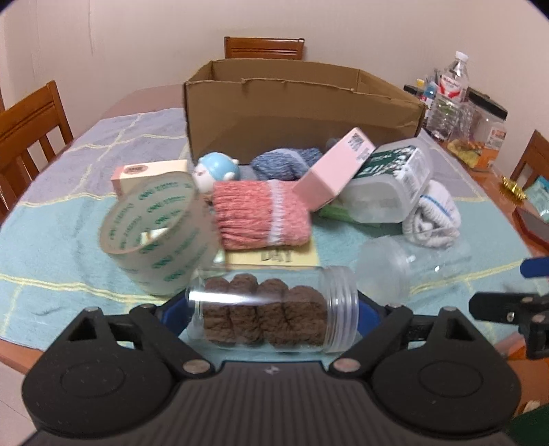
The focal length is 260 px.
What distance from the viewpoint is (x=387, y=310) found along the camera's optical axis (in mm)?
105

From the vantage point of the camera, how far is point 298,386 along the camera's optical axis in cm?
5.2

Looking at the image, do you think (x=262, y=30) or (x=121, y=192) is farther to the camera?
(x=262, y=30)

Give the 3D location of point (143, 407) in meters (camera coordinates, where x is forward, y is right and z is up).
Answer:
(0.040, -0.028, -0.039)

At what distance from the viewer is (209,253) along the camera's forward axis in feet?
0.575

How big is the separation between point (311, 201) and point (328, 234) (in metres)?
0.042

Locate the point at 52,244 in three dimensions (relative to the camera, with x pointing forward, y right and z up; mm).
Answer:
(196, -233, -15)

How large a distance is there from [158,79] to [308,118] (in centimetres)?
126.4

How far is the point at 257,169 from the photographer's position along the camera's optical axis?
24.7 centimetres

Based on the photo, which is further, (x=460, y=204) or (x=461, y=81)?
(x=461, y=81)

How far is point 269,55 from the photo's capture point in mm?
1041

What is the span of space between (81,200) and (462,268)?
1.416 ft

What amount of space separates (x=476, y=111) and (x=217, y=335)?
0.544 metres

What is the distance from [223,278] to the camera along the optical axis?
4.98 inches

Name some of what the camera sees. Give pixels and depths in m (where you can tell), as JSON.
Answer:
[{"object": "pink knit roll", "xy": [261, 214], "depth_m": 0.198}, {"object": "white labelled bottle", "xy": [388, 182], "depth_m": 0.173}, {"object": "open cardboard box", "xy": [295, 113], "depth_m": 0.259}, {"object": "tape roll", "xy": [158, 233]}, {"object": "pink box", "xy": [336, 168], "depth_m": 0.193}]

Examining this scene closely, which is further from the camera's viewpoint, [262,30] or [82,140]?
[262,30]

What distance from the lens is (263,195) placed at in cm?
20.8

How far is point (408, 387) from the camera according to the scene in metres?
0.046
